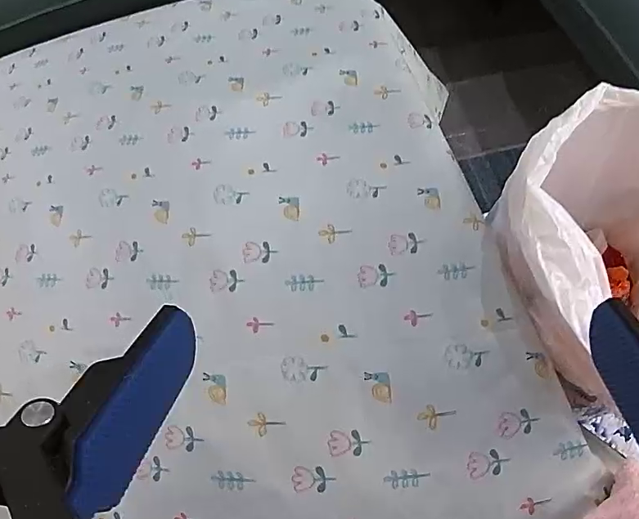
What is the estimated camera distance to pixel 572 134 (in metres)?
0.332

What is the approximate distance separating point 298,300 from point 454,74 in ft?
2.723

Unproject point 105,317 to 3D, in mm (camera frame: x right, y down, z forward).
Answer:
(-148, 45, 326)

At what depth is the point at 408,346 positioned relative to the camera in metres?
0.299

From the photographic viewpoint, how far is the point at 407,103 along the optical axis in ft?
1.259

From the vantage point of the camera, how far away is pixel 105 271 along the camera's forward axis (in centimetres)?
34.2

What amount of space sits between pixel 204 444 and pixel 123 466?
0.213 metres

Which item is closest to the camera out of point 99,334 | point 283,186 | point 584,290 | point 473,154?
point 584,290

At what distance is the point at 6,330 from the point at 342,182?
0.280m

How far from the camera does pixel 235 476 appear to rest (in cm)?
27.3

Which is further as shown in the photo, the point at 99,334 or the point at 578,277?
the point at 99,334

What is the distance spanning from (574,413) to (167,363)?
10.28 inches

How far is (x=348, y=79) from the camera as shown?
0.401 meters

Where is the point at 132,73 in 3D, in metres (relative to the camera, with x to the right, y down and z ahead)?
(-0.183, -0.167, 0.434)

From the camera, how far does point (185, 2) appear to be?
0.481m

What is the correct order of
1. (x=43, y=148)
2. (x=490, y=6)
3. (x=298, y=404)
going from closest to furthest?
1. (x=298, y=404)
2. (x=43, y=148)
3. (x=490, y=6)

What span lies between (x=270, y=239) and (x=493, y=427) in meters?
0.186

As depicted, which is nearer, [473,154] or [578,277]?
[578,277]

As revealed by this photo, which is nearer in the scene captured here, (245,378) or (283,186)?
(245,378)

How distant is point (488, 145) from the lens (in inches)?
35.00

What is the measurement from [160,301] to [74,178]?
0.474ft

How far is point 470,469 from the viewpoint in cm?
26.1

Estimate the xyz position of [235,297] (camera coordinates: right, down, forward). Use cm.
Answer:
(-5.5, 2.6, 32.5)
